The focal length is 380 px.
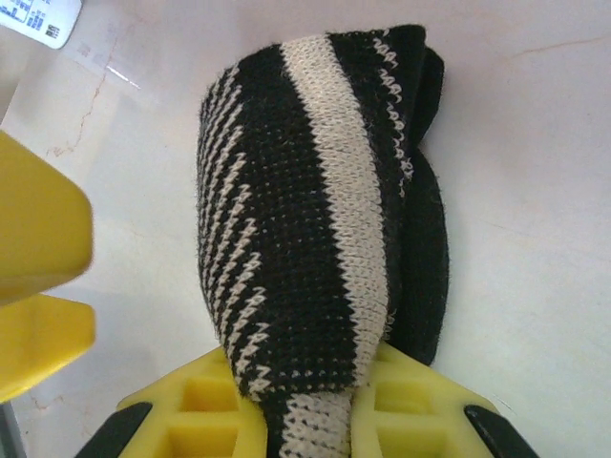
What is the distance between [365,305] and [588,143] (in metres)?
0.067

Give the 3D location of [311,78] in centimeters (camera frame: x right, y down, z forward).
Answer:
(0.2, -2.9, 7.3)

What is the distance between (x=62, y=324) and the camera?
0.407 feet

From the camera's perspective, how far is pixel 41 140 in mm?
299

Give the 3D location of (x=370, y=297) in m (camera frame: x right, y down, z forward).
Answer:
(0.011, 0.012, 0.064)

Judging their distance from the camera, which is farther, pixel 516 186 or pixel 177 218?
pixel 177 218

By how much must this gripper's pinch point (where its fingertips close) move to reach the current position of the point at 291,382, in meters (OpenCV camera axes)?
(-0.003, -0.010, -0.036)

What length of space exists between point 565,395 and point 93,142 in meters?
0.265

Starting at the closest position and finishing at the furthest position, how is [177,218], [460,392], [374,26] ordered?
1. [460,392]
2. [374,26]
3. [177,218]

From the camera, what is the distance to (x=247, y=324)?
0.063 metres

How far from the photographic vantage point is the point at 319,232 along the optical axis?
0.065 meters

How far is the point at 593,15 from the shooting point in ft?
0.295

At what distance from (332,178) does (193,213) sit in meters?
0.109

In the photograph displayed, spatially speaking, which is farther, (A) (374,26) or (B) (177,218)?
(B) (177,218)

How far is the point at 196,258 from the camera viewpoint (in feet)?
0.507

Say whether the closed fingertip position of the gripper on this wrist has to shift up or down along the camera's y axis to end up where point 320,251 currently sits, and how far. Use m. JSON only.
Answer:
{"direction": "up", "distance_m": 0.030}

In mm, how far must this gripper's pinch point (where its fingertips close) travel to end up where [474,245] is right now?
51

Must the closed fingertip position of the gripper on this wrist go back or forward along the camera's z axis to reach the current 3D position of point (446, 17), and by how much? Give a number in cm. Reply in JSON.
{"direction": "forward", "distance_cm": 1.9}

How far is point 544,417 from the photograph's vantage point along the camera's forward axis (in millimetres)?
78

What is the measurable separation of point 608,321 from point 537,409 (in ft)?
0.078

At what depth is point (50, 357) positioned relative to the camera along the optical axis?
4.70 inches

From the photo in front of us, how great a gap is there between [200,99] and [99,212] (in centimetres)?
9.1

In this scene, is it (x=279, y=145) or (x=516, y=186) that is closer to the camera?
(x=279, y=145)

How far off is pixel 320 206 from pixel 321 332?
0.021 meters

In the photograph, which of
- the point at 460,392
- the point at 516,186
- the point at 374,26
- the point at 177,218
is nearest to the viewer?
the point at 460,392

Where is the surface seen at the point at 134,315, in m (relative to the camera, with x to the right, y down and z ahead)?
(-0.078, 0.040, 0.171)

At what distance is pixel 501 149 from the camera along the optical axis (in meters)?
0.095
